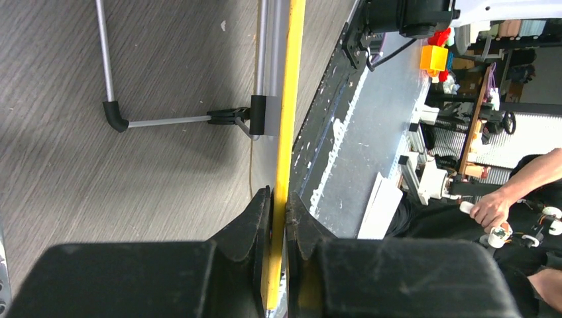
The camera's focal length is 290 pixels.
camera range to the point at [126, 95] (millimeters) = 235
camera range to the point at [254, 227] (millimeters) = 93
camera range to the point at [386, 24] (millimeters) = 497
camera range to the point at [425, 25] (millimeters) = 443
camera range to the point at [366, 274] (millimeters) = 31
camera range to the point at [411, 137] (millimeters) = 916
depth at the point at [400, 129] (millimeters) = 827
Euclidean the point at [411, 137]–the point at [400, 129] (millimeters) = 116
